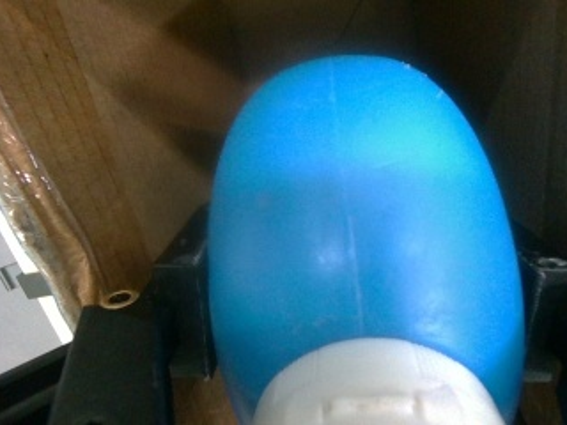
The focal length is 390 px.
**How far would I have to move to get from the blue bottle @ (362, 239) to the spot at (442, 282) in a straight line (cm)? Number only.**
1.5

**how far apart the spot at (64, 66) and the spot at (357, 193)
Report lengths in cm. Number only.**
6.2

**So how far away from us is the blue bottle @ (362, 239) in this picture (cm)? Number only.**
6.4

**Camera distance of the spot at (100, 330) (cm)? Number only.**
6.4

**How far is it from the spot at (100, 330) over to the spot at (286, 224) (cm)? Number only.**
3.5

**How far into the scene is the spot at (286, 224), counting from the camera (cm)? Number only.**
6.8

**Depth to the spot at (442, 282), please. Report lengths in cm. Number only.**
6.3

